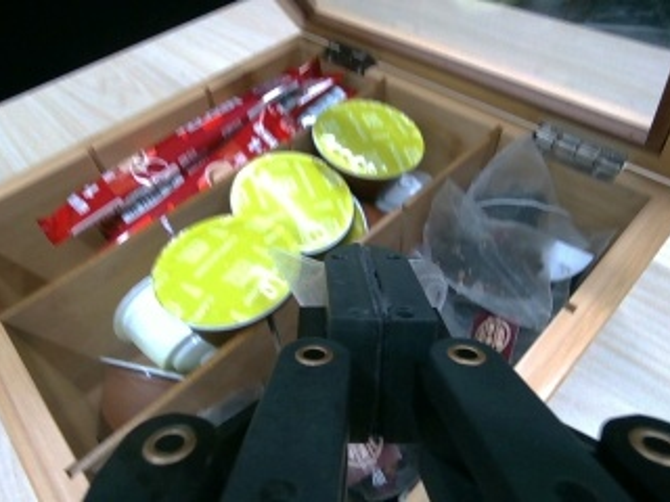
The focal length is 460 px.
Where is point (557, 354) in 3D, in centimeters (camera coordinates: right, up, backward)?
(6.7, -3.1, -13.7)

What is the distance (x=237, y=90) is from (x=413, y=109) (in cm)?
10.1

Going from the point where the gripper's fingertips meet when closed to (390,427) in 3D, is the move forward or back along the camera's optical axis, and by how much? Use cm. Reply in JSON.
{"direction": "back", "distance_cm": 3.0}

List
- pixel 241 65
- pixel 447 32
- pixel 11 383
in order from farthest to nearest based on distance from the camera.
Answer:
pixel 241 65, pixel 447 32, pixel 11 383

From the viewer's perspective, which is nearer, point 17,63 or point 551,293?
point 551,293

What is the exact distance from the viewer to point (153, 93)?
39.6 cm

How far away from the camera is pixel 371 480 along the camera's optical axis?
13.1cm

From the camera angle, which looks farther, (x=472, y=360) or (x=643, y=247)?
(x=643, y=247)

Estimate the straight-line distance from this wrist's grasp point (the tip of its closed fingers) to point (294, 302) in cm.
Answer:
5.0

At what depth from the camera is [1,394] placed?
0.137 meters

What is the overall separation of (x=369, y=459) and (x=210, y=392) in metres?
0.055

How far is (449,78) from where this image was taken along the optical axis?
0.223 metres

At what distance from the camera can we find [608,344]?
22.1 cm

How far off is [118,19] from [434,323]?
2.289 feet

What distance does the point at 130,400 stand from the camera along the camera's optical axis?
0.552 ft

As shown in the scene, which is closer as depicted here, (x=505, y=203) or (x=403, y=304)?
(x=403, y=304)

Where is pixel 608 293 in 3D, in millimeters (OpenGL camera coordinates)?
(89, -14, -150)

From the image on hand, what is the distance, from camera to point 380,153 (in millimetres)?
207

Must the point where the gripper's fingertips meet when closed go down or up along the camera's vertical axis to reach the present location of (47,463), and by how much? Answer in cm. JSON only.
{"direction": "down", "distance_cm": 5.1}

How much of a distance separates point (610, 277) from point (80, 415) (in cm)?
19.4

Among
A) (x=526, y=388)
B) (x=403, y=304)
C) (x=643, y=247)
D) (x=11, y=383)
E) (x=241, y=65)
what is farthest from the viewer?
(x=241, y=65)

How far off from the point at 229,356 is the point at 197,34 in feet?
1.394

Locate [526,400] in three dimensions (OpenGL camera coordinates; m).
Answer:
(0.026, -0.020, -0.061)

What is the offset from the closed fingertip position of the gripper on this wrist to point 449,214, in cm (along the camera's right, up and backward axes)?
(3.7, 2.2, -5.9)

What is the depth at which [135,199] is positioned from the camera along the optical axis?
0.654 ft

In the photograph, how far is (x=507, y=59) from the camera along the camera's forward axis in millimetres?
194

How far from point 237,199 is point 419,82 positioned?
11.8 cm
